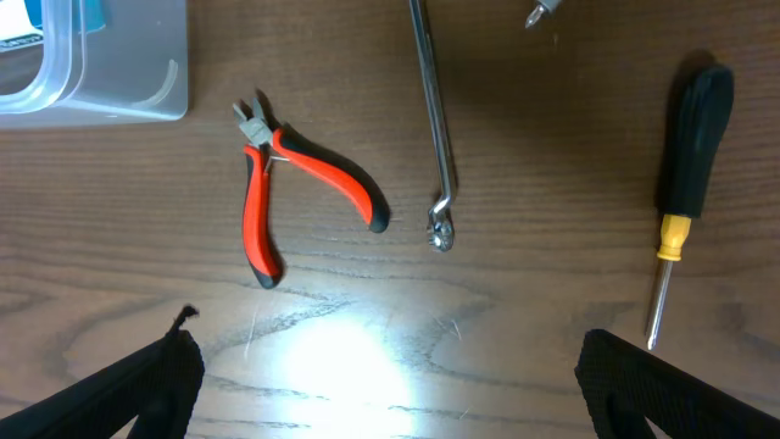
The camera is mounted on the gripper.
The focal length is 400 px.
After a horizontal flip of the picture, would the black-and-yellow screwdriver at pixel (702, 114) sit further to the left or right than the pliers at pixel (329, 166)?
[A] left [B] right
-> [A] left
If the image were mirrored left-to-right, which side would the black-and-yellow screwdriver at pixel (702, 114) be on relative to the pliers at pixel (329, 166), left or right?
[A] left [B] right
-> [A] left
